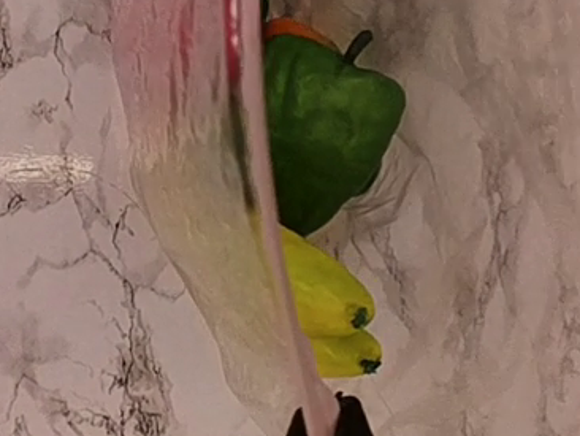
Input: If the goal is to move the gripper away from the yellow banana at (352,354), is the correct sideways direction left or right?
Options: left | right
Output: left
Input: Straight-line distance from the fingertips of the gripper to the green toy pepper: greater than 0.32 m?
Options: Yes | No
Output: No
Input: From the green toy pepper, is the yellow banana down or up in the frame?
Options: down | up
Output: down
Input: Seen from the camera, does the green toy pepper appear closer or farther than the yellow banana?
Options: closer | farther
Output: farther
